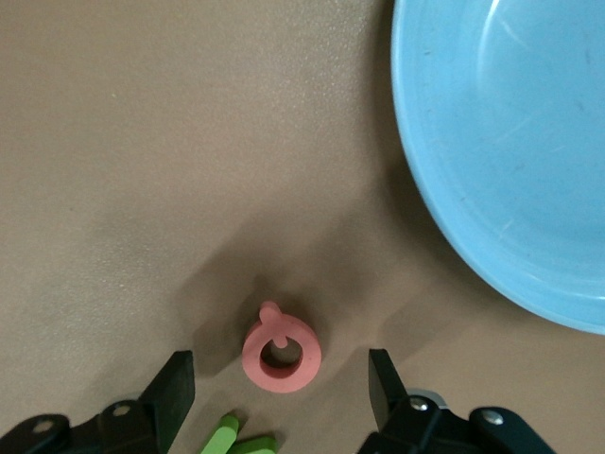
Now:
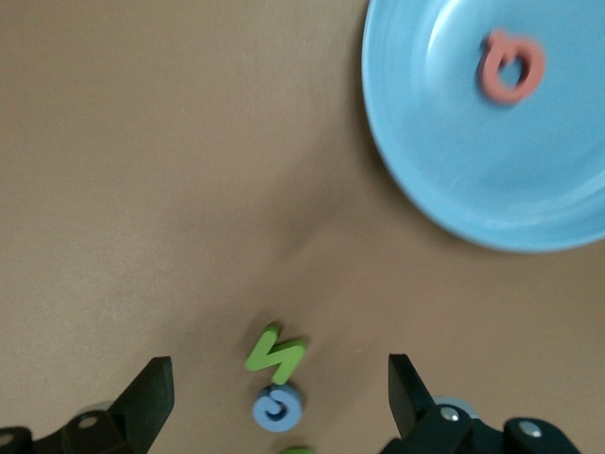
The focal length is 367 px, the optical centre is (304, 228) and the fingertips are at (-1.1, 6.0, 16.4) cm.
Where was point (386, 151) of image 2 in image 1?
[417, 165]
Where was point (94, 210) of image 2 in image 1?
out of view
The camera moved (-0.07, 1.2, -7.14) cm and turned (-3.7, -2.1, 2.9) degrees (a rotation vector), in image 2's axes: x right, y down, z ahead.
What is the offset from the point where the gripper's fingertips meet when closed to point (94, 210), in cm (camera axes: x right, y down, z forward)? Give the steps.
Match in image 1: out of view, so can't triangulate
Estimated depth ≈ 21.8 cm
Right of the camera = (x − centre x) × depth ÷ focal length = (94 − 304) × 21.8 ÷ 367 = -12.5 cm
Down from the camera = (y − centre y) × depth ÷ focal length = (210 − 228) × 21.8 ÷ 367 = -1.1 cm
Offset = (right, down, depth) − fingertips = (-12.5, -1.1, 21.8) − (-1.1, 6.0, 16.4) = (-11.4, -7.1, 5.4) cm
Is that point where the fingertips would close? no
